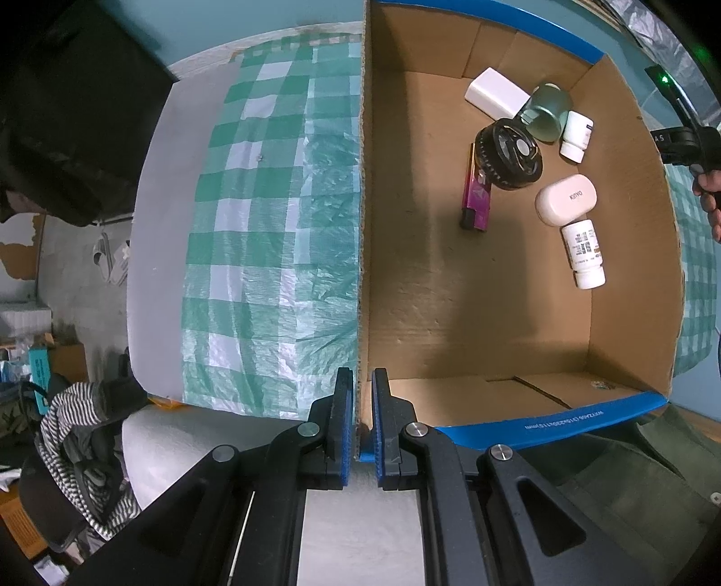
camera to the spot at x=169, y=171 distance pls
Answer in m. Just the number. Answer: 0.217
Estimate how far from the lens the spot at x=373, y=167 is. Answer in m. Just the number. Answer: 0.206
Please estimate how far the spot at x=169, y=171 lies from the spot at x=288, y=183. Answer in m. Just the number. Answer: 0.146
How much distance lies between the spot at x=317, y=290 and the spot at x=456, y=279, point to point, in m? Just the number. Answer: 0.108
